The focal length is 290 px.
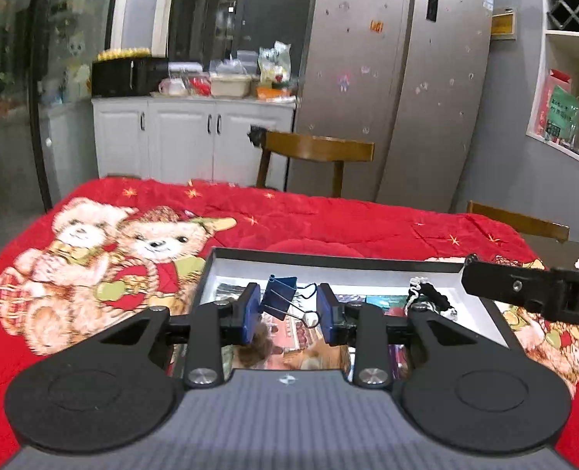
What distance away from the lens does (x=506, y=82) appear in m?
0.979

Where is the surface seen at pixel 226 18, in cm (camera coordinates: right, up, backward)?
(-45.9, 155.6, -161.8)

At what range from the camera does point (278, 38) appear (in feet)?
5.456

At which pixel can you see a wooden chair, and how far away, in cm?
(316,150), 101.3 cm

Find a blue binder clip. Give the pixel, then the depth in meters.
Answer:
(279,295), 0.144 meters

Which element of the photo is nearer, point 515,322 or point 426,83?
point 515,322

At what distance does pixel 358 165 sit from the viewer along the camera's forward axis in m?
1.346

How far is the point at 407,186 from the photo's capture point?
138.8 cm

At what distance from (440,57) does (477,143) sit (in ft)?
1.672

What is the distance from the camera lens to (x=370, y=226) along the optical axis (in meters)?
0.466

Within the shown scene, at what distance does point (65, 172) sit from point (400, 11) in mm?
2205

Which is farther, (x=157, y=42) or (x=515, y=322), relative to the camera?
(x=157, y=42)

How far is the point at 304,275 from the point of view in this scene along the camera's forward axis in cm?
31.6

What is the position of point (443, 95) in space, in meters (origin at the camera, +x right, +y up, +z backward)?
(0.750, 0.667, -1.140)

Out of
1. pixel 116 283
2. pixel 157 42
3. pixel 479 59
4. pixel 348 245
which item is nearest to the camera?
pixel 116 283

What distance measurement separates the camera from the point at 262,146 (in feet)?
3.372

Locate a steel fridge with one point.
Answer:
(401, 80)

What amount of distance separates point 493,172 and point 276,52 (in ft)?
4.730

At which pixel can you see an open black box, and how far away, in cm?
[327,264], 31.7 cm

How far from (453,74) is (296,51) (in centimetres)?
107.8

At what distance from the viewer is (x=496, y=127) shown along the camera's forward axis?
3.627ft
